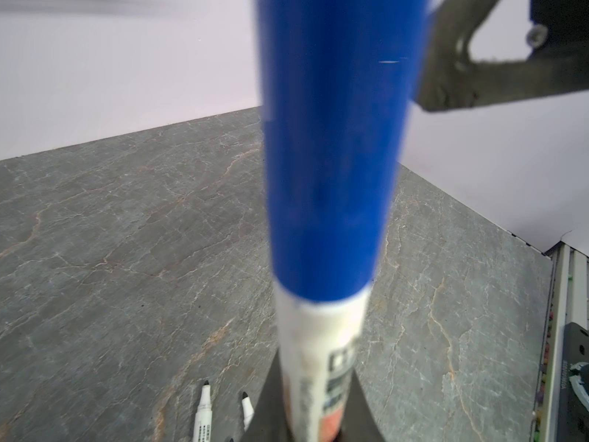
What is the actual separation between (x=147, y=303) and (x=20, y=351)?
101 mm

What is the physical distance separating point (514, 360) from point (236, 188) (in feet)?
1.50

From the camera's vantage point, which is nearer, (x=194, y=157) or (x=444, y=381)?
(x=444, y=381)

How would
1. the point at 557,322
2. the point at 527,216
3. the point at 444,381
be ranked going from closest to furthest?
1. the point at 444,381
2. the point at 557,322
3. the point at 527,216

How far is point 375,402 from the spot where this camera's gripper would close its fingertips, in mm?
216

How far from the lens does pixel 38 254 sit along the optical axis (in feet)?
0.99

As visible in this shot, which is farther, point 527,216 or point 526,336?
point 527,216

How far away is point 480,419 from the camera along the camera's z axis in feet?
0.84

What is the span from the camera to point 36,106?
0.39m

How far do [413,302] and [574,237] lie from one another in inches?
17.04

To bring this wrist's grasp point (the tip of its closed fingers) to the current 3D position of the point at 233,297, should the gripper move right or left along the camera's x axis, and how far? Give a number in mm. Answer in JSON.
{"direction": "left", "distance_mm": 76}

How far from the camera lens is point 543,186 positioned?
0.47 m

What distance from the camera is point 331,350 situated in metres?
0.04

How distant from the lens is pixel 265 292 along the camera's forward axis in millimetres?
312

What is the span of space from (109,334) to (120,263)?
0.08 m

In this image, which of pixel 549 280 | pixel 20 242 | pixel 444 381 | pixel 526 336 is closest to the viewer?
pixel 444 381

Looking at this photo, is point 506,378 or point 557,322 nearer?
point 506,378

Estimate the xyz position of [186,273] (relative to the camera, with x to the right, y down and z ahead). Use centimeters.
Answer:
(-13.2, 6.0, 31.3)

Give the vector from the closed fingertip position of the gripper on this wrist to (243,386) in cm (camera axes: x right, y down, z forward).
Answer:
(-5.3, 10.1, 15.2)

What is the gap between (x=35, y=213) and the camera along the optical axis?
1.105 feet

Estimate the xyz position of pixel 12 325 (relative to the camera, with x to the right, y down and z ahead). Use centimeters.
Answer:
(-26.9, 9.3, 25.2)

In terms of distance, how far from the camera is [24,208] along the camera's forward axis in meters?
0.34

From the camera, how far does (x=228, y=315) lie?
0.29 metres

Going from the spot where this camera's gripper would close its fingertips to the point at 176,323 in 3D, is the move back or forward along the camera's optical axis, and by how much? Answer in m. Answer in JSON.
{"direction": "forward", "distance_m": 0.179}

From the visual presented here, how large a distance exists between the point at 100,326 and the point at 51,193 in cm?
21.8

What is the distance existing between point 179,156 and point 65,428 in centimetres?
36.5

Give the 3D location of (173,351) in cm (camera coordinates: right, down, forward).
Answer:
(-12.0, 12.2, 25.7)
